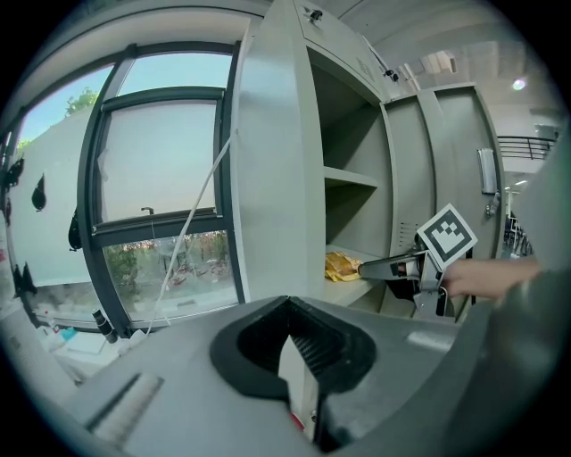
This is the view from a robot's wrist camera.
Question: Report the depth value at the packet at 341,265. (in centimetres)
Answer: 25.6 cm

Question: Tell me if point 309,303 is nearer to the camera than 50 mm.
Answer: no

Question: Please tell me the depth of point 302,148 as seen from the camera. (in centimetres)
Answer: 12.7 cm

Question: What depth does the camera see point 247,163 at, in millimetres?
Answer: 333 mm

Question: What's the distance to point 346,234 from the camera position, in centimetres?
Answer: 42.6 cm

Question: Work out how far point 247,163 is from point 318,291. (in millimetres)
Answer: 342 mm

